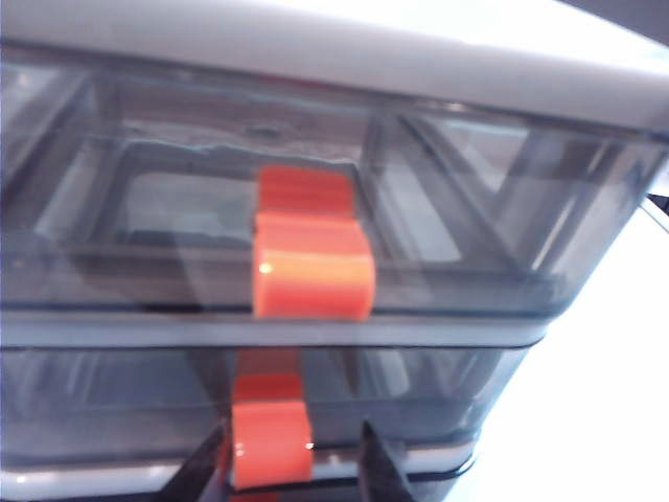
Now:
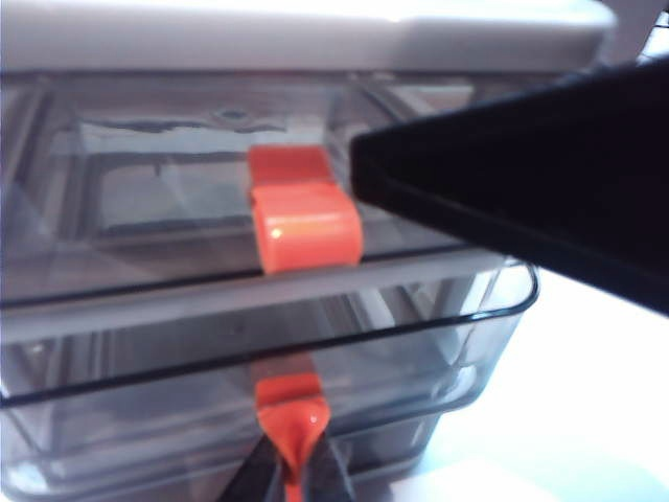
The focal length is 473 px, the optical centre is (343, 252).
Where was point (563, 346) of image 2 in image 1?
[605, 414]
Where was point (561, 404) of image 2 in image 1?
[608, 480]
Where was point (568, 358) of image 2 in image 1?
[610, 428]
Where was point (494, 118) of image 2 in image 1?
moved
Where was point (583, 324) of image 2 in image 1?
[623, 390]
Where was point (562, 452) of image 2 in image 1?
out of view
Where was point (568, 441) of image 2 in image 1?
out of view
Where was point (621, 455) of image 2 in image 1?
out of view
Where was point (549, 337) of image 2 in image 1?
[589, 403]
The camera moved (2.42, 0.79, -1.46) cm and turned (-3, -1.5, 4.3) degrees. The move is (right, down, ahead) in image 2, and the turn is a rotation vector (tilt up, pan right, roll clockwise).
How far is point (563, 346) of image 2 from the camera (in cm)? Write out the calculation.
In image 1: (605, 414)
Lens distortion: small
With the camera's turn undone = (605, 414) rotated by (3, 1.5, -4.3) degrees = (628, 369)
Shift in x = 628 - 563 = 65 px
Pixels from centre = 628 - 343 = 285 px
Depth = (focal length · move right - pixels from centre · move ahead) / shift = (473 · 2.42 - 285 · (-1.46)) / 65 = (1144.66 - (-416.1)) / 65 = 1560.76 / 65 = 24.0 cm
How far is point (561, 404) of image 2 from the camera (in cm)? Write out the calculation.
In image 1: (608, 480)
Lens distortion: small
With the camera's turn undone = (608, 480) rotated by (3, 1.5, -4.3) degrees = (634, 433)
Shift in x = 634 - 561 = 73 px
Pixels from centre = 634 - 343 = 291 px
Depth = (focal length · move right - pixels from centre · move ahead) / shift = (473 · 2.42 - 291 · (-1.46)) / 73 = (1144.66 - (-424.86)) / 73 = 1569.52 / 73 = 21.5 cm
